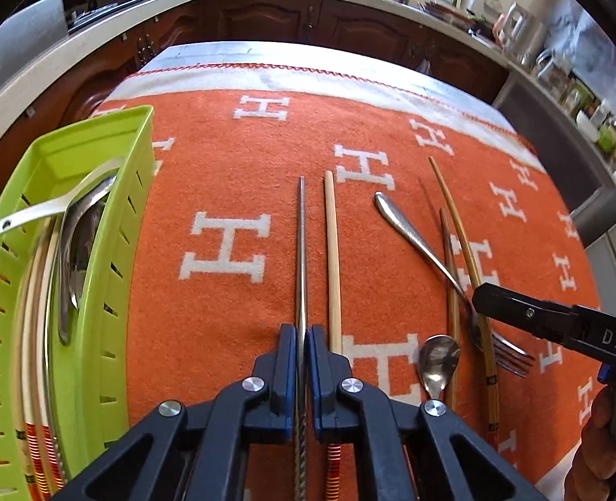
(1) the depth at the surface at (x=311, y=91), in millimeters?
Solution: approx. 248 mm
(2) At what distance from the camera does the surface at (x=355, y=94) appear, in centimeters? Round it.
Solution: approx. 26 cm
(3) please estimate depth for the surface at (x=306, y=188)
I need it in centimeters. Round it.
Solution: approx. 17 cm
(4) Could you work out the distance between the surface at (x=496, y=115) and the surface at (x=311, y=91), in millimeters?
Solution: approx. 409 mm
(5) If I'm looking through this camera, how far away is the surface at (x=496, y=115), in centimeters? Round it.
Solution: approx. 38 cm
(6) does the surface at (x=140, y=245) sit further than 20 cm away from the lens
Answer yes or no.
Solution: no
